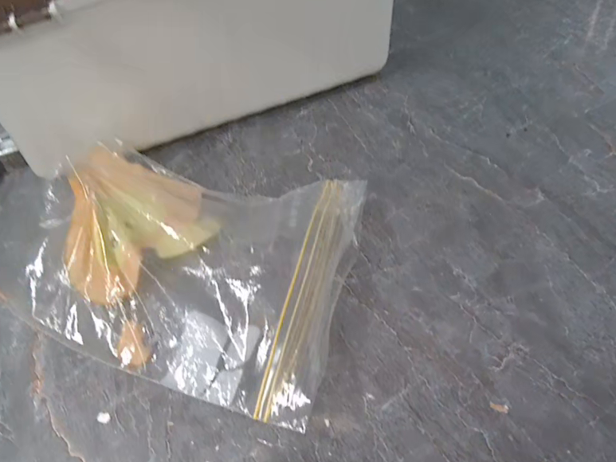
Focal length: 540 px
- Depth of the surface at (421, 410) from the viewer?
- Roughly 29.5 centimeters
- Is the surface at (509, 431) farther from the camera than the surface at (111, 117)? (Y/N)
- N
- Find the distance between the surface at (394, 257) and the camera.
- Roughly 36.3 centimeters
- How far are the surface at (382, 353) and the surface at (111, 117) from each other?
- Roughly 26.6 centimeters
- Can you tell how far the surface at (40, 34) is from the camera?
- Roughly 35.2 centimeters
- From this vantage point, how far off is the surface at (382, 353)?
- Roughly 31.8 centimeters
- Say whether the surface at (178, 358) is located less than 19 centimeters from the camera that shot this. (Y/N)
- N
